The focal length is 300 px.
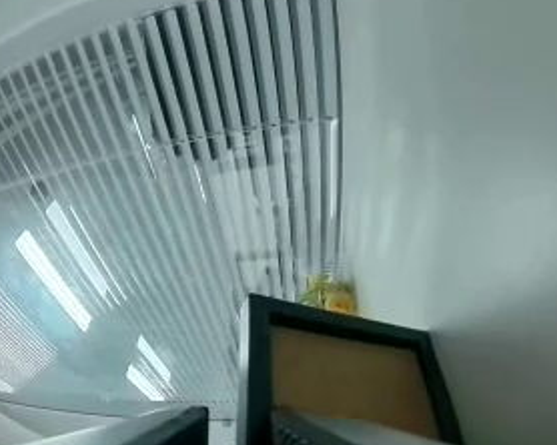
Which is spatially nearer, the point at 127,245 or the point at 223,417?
the point at 127,245

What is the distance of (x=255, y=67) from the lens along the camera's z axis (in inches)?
13.31

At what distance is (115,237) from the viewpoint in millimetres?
465

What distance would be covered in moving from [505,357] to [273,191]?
364mm

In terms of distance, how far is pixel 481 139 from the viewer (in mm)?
115

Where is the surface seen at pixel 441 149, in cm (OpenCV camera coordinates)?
(8.4, -3.8, 14.8)

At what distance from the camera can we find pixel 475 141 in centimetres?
11.9

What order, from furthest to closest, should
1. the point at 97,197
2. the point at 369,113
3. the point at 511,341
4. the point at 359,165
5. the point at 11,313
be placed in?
the point at 11,313 → the point at 97,197 → the point at 359,165 → the point at 369,113 → the point at 511,341

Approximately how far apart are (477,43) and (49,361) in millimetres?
1105

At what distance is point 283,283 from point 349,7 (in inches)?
17.18

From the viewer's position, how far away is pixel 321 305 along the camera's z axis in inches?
15.47

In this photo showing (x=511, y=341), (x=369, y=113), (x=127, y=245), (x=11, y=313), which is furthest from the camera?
(x=11, y=313)

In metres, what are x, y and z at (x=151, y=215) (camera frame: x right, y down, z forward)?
(-0.198, -0.014, 0.447)

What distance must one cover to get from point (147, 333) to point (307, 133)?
1.833ft

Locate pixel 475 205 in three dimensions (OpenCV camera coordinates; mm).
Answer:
(86, -9, 124)

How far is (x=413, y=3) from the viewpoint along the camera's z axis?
0.144 metres

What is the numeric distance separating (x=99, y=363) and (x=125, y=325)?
0.251 m

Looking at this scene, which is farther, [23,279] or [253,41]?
[23,279]

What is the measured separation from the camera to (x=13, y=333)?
623 millimetres

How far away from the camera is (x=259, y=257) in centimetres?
51.2

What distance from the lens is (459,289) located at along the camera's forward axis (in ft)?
0.455

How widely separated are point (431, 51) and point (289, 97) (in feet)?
0.782

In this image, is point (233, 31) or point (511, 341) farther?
point (233, 31)
